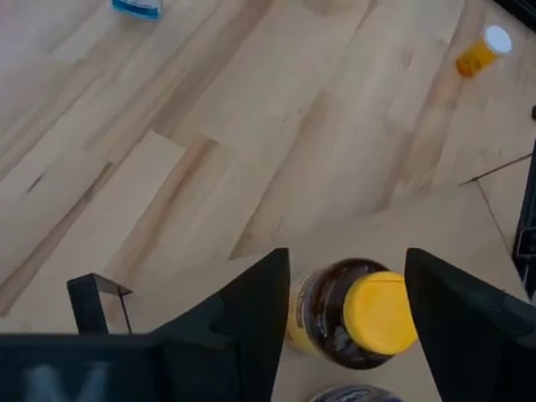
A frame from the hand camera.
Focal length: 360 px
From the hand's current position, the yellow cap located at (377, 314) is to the right.
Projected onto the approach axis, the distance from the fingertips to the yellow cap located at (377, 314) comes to 3.0 inches.
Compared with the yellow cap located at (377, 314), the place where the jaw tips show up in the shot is higher.
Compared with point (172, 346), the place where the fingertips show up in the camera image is higher.
